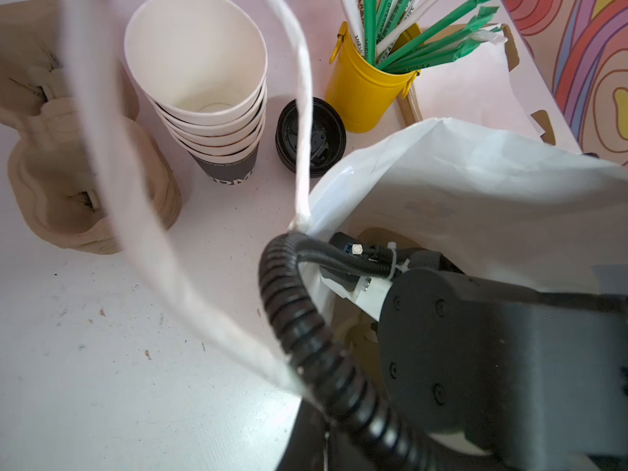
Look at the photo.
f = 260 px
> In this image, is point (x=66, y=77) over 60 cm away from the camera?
no
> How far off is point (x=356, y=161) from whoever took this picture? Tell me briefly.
Maybe 14.0 cm.
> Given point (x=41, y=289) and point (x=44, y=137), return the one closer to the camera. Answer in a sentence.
Point (x=44, y=137) is closer to the camera.
